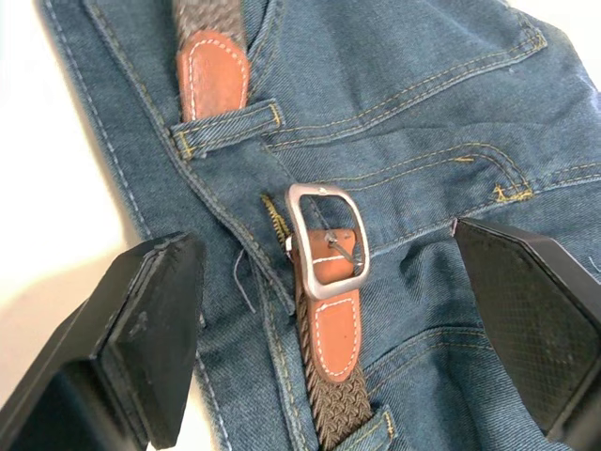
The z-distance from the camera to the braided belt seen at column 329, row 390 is 10.4 centimetres.
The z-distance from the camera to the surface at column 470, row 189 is 15.3 centimetres.
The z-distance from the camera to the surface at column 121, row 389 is 5.8 centimetres.
